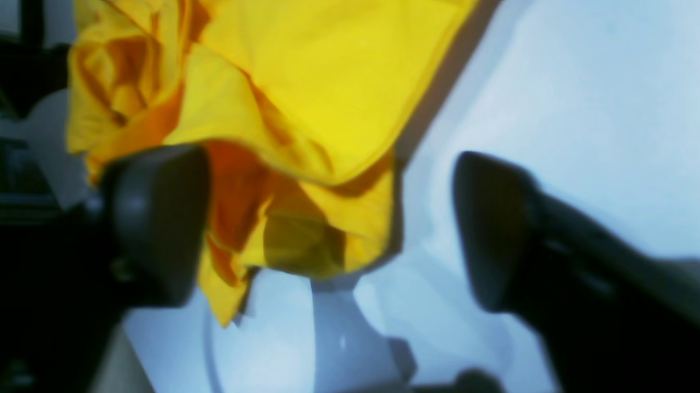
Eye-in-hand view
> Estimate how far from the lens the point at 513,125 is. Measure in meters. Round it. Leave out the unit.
0.13
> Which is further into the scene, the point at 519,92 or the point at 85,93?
point at 85,93
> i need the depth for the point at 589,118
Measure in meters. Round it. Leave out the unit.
0.12
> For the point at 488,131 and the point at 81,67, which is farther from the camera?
point at 81,67
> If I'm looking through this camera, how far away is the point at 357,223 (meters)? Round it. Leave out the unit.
0.15
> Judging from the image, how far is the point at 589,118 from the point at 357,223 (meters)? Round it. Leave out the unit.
0.08
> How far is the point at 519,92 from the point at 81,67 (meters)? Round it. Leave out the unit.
0.28
